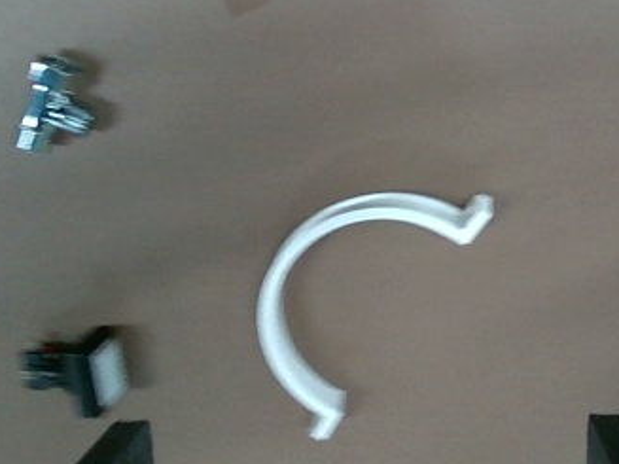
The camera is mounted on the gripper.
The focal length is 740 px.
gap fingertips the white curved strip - 28.4 centimetres.
